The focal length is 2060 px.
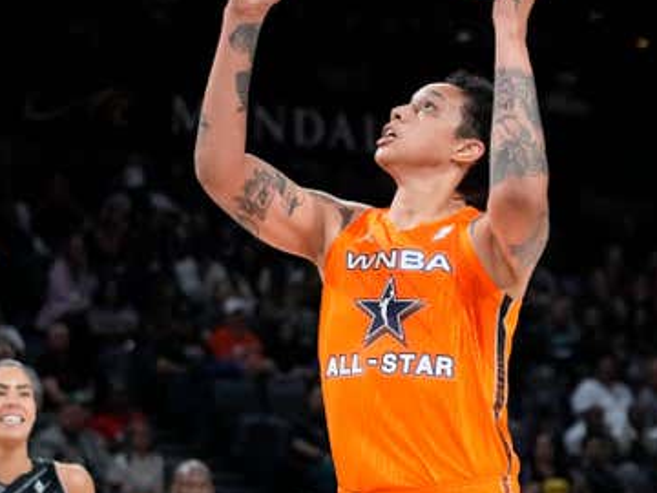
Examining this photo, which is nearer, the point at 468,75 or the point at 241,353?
the point at 468,75

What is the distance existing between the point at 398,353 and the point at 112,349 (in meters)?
11.6

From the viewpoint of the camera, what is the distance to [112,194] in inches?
734

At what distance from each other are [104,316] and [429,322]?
1189cm

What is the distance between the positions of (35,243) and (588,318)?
5.42 metres

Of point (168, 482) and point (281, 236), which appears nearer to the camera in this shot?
point (281, 236)

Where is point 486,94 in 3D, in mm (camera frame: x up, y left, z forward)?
(391, -405, 5288)

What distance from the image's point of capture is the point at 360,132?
21984 millimetres

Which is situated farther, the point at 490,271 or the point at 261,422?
the point at 261,422

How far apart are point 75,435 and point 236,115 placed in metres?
9.33

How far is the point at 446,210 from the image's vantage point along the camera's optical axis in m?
5.17

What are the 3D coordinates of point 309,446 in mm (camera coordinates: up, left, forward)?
(-1533, 147, 15802)

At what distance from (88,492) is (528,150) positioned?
361 centimetres

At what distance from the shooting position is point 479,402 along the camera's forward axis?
495cm

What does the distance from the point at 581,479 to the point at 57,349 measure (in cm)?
417

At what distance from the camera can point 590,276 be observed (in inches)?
829

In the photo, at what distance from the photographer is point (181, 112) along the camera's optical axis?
67.8 ft

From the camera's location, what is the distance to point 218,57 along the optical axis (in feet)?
16.7

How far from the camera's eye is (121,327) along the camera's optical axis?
1663cm

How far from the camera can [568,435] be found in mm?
17112

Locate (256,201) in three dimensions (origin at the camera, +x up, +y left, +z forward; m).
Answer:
(0.11, 0.18, 5.23)
